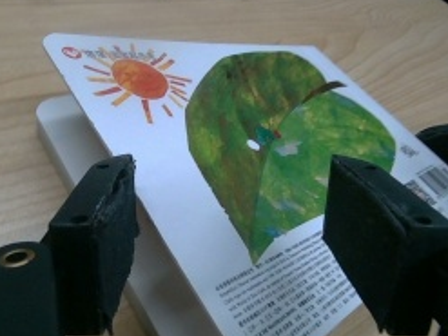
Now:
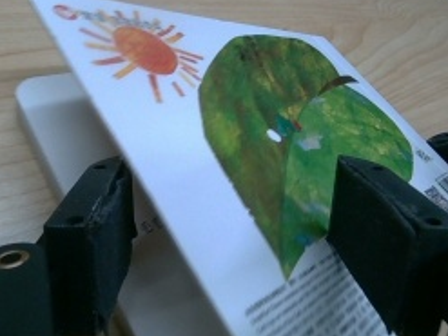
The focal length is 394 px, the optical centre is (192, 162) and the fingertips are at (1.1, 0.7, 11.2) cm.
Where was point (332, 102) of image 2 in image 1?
[315, 109]
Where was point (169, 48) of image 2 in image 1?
[161, 74]
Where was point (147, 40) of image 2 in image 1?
[141, 70]
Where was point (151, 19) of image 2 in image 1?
[145, 49]
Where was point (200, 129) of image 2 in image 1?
[185, 144]
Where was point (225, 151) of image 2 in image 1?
[207, 161]
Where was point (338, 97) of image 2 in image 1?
[322, 103]
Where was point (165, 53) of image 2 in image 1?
[157, 80]
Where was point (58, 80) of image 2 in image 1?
[70, 100]
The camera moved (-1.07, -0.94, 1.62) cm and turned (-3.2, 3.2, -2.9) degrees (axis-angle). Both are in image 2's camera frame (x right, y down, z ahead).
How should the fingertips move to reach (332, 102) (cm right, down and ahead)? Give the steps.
Match in image 1: (315, 109)
Lens distortion: small
Without the rotation = (315, 109) rotated by (3.2, -3.2, 2.9) degrees = (295, 93)
Shift in x = 295 − 332 = -37 px
Pixels from centre = 295 − 192 = 103 px
Depth = (focal length × move right − pixels from centre × move ahead) ÷ shift = (394 × (-1.07) − 103 × 1.62) ÷ (-37) = (-421.58 − 166.86) ÷ (-37) = -588.44 ÷ (-37) = 15.9 cm
Right of the camera = (x − centre x) × depth ÷ focal length = (332 − 192) × 15.9 ÷ 394 = 5.6 cm
Down from the camera = (y − centre y) × depth ÷ focal length = (102 − 162) × 15.9 ÷ 394 = -2.4 cm
From the fingertips = (right, down, depth) − fingertips = (5.6, -2.4, 15.9) − (1.1, 0.7, 11.2) = (4.5, -3.1, 4.7) cm
Between the fingers? no
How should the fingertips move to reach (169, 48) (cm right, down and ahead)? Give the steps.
Match in image 1: (161, 74)
Lens distortion: small
Without the rotation = (161, 74) rotated by (3.2, -3.2, 2.9) degrees = (143, 48)
Shift in x = 143 − 169 = -26 px
Pixels from centre = 143 − 192 = -49 px
Depth = (focal length × move right − pixels from centre × move ahead) ÷ shift = (394 × (-1.07) − (-49) × 1.62) ÷ (-26) = (-421.58 − (-79.38)) ÷ (-26) = -342.2 ÷ (-26) = 13.2 cm
Right of the camera = (x − centre x) × depth ÷ focal length = (169 − 192) × 13.2 ÷ 394 = -0.8 cm
Down from the camera = (y − centre y) × depth ÷ focal length = (48 − 162) × 13.2 ÷ 394 = -3.8 cm
From the fingertips = (right, down, depth) − fingertips = (-0.8, -3.8, 13.2) − (1.1, 0.7, 11.2) = (-1.9, -4.5, 2.0) cm
Between the fingers? no
